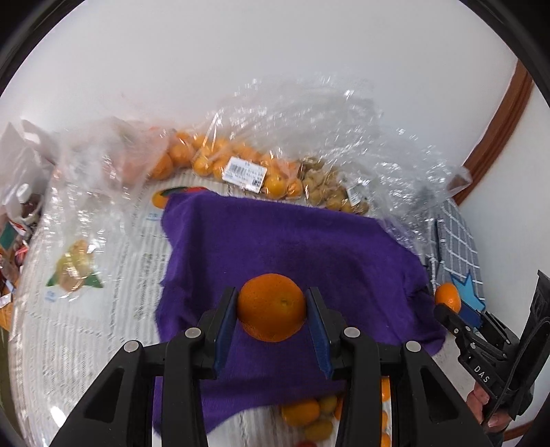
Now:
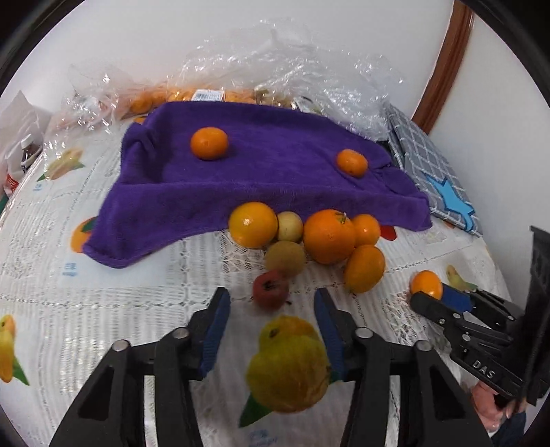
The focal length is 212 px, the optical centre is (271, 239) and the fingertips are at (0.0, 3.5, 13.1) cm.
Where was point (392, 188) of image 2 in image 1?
[419, 315]
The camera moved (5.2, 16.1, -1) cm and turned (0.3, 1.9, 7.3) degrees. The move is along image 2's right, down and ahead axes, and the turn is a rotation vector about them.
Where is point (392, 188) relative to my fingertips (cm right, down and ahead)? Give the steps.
Match in image 1: (419, 315)
Lens distortion: too large to triangulate
Estimated depth ≈ 26.3 cm
Right of the camera ≈ 17.4 cm
Down from the camera ≈ -7.3 cm
Offset = (right, down, depth) - fingertips = (17.4, -7.3, 26.3) - (0.0, 3.5, 13.1) = (17.4, -10.8, 13.2) cm
If I closed now, would that point be between the fingertips? no
